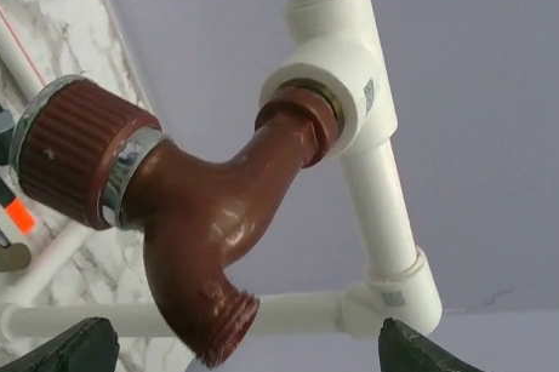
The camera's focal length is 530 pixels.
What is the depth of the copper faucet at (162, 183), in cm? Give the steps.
Physical span ≈ 7.0 cm
Opposite edges: (22, 118), (264, 230)
Span in the image = √((264 − 22)² + (230 − 118)²) = 267 px
Depth = focal length × physical span ÷ span in the image = 530 × 7.0 ÷ 267 = 13.9 cm
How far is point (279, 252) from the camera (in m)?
0.790
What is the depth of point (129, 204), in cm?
13.6
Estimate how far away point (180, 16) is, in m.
0.641
